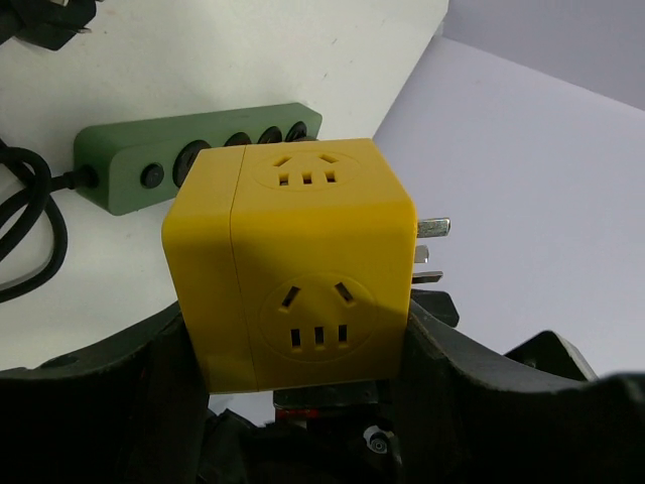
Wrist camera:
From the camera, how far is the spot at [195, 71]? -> 0.269 m
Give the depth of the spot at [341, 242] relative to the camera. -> 0.090 m
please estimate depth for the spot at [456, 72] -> 0.762 m
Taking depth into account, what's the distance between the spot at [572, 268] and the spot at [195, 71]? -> 0.660 m
